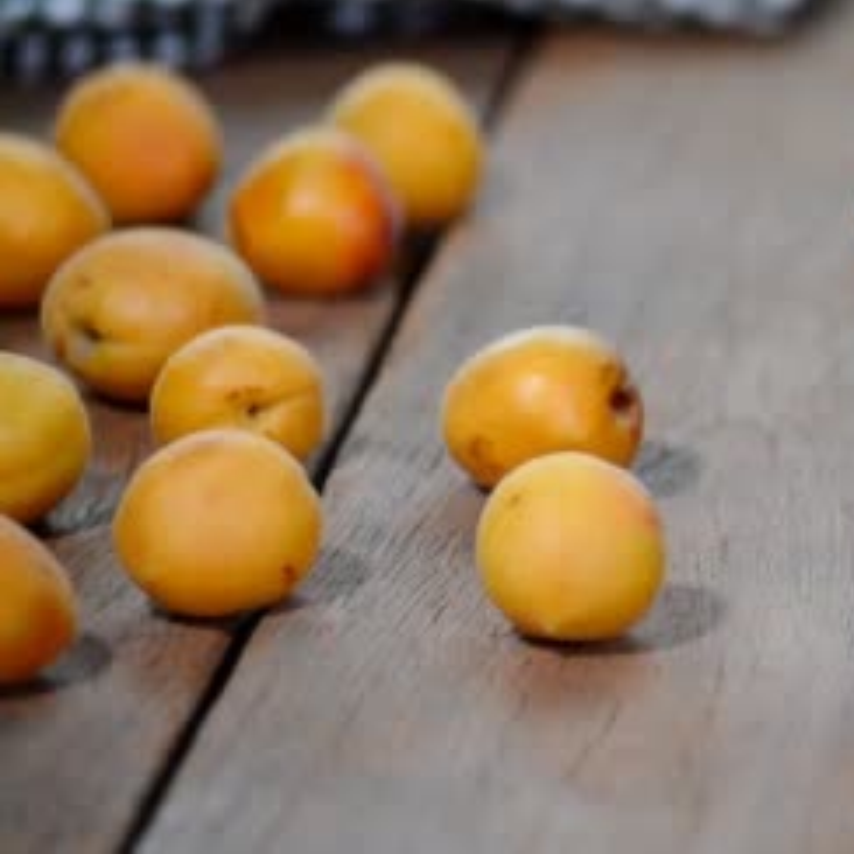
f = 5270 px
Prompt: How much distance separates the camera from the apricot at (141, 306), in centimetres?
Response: I'd say 115.5 cm.

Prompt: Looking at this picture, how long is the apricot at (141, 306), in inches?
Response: Estimated 1.8 in.

